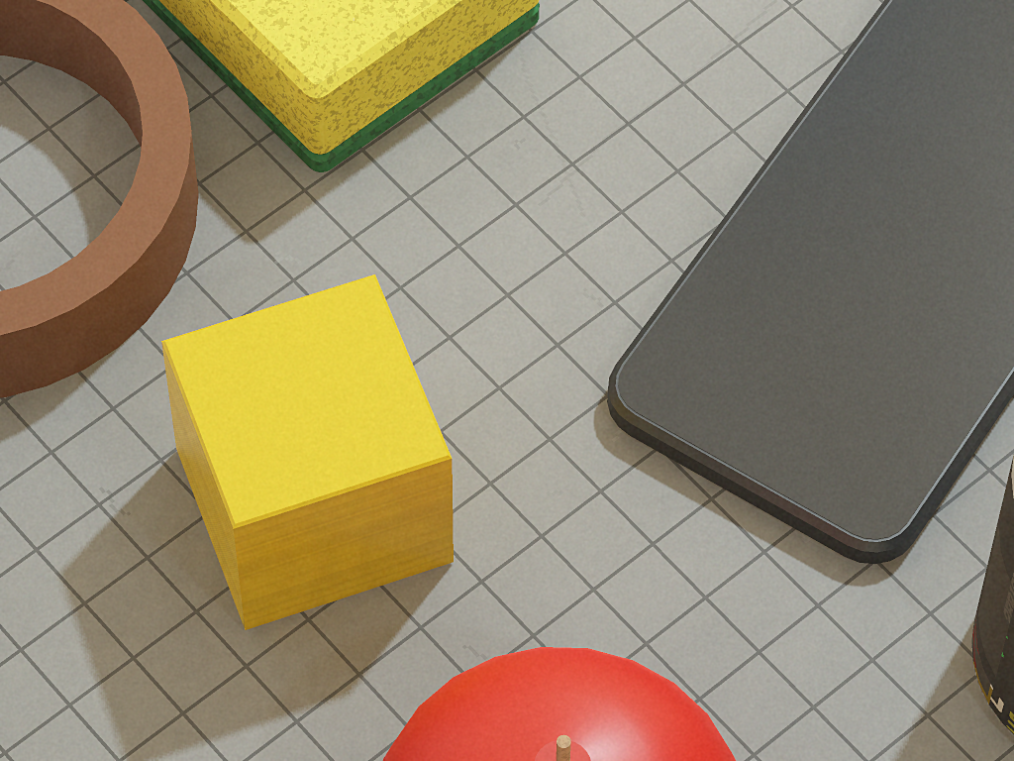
### Tell me how far into the scene the cube near [311, 451] sits, measured from the camera. Measure in cm.
75.4 cm

### At what distance from the camera does the surface at [856, 256] appear? Measure in cm.
81.8 cm

### Let me know the depth of the surface at [976, 677]. Measure in cm.
77.4 cm

### What depth does the camera see the surface at [330, 371] at? Measure in cm.
76.3 cm

